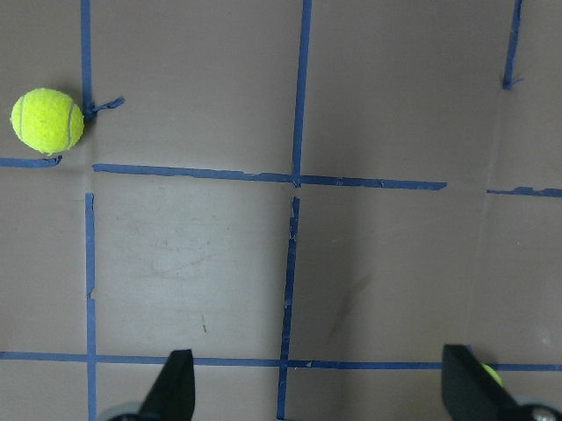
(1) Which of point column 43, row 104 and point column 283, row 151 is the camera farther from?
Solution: Point column 283, row 151 is further.
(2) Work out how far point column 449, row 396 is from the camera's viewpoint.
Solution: 14.0 centimeters or so.
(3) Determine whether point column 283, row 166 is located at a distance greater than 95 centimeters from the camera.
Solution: no
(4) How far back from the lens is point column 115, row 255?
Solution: Close to 48.5 centimeters.
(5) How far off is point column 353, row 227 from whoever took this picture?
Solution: 49.8 centimeters or so.
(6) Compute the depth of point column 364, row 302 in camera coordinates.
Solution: Looks like 51.5 centimeters.
